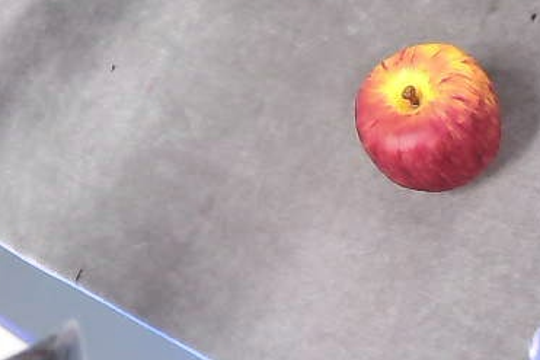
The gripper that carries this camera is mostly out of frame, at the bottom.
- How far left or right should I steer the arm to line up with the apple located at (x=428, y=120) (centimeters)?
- 5.5 cm to the right, roughly.
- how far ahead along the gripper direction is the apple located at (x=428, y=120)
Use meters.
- Roughly 0.191 m ahead of the tips.
